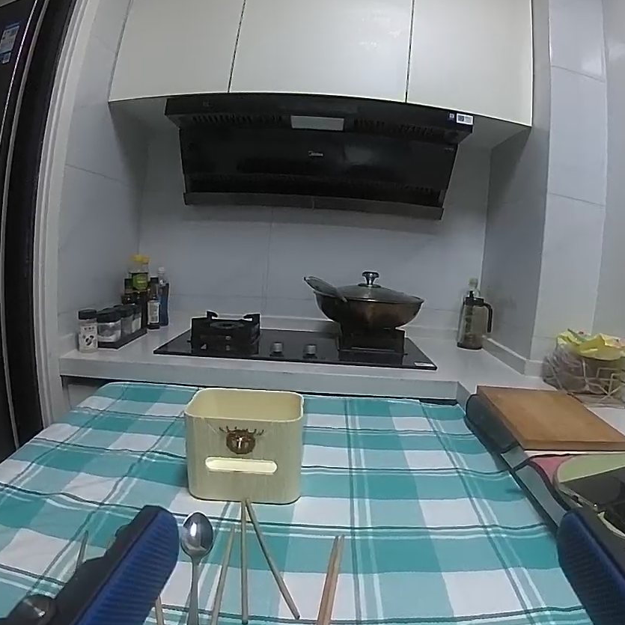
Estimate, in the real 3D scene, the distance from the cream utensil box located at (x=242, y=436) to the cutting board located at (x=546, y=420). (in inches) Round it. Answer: 21 in
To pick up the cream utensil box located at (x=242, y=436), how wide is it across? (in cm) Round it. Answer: 16 cm
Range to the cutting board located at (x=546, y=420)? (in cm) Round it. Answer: 78 cm
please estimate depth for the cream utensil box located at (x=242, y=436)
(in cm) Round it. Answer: 57 cm
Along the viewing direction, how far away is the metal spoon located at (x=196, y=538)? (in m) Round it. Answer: 0.48 m
